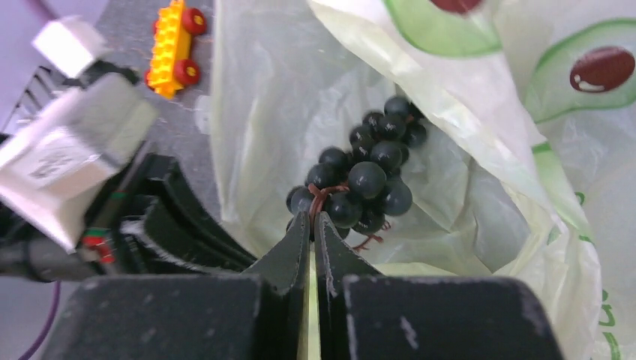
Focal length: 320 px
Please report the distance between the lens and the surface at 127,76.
That's 142 mm.
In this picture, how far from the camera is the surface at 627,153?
Close to 191 mm.
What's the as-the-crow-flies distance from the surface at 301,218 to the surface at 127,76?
Just about 100 mm.
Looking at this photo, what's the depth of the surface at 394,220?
237 mm.
